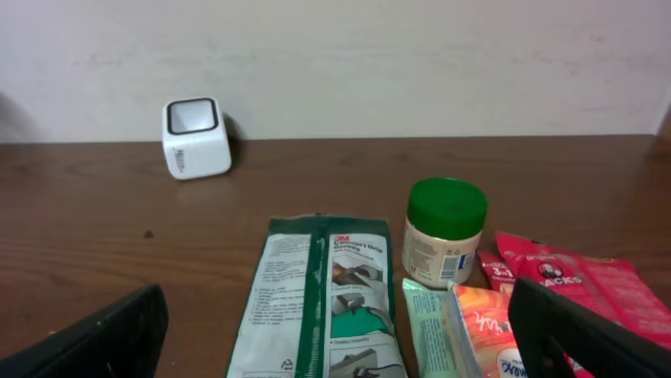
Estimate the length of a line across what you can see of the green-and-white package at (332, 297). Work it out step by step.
True size: about 12.6 cm
Endpoints: (249, 297), (392, 297)
Size in pixels = 392 - 249 = 143 px
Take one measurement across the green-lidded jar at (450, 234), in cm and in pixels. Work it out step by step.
True size: about 6.0 cm
Endpoints: (406, 226), (479, 239)
Size in pixels = sqrt((479 - 406)^2 + (239 - 226)^2) = 74 px
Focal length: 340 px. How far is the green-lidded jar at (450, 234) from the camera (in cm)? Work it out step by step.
Distance = focal length * true size / size in pixels = 340 * 6.0 / 74 = 27.6 cm
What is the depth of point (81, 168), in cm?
54.5
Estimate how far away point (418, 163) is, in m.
0.530
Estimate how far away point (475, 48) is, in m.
0.537
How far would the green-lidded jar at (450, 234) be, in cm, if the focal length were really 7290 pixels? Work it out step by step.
Distance = focal length * true size / size in pixels = 7290 * 6.0 / 74 = 591.1 cm
